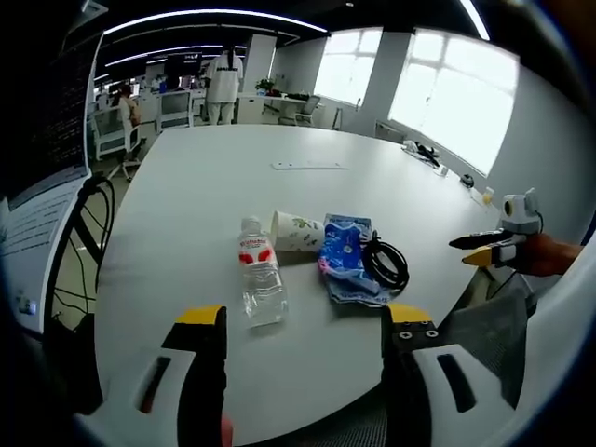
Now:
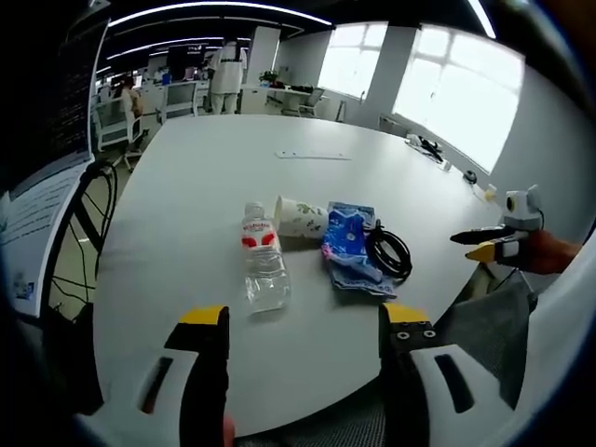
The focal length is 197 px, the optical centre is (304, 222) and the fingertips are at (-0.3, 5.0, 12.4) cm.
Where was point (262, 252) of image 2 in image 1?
[259, 269]
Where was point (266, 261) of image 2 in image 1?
[262, 278]
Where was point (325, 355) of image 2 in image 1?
[324, 366]
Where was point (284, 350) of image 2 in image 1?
[283, 362]
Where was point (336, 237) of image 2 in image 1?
[333, 251]
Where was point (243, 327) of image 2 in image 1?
[242, 340]
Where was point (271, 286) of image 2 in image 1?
[269, 301]
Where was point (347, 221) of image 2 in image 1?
[344, 233]
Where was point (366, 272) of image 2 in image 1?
[363, 284]
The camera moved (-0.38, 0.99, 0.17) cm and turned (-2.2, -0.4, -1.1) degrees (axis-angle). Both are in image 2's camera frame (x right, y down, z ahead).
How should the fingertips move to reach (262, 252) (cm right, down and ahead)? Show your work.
Match in image 1: (259, 269)
Lens distortion: small
With the camera's turn undone = (259, 269) rotated by (2.2, 0.4, 1.1) degrees = (260, 260)
Parallax in y = 260 − 252 = 8 px, too small to triangulate
Estimated depth ≈ 24.1 cm
Right of the camera ≈ -5.3 cm
Down from the camera ≈ 3.8 cm
Offset = (right, down, depth) − fingertips = (-5.3, 3.8, 24.1) − (-0.3, 5.0, 12.4) = (-5.0, -1.2, 11.7) cm
Between the fingers? no
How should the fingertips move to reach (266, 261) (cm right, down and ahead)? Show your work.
Match in image 1: (262, 278)
Lens distortion: small
With the camera's turn undone = (262, 278) rotated by (2.2, 0.4, 1.1) degrees = (263, 269)
Parallax in y = 269 − 261 = 8 px, too small to triangulate
Estimated depth ≈ 23.8 cm
Right of the camera ≈ -4.7 cm
Down from the camera ≈ 4.9 cm
Offset = (right, down, depth) − fingertips = (-4.7, 4.9, 23.8) − (-0.3, 5.0, 12.4) = (-4.4, -0.1, 11.4) cm
Between the fingers? no
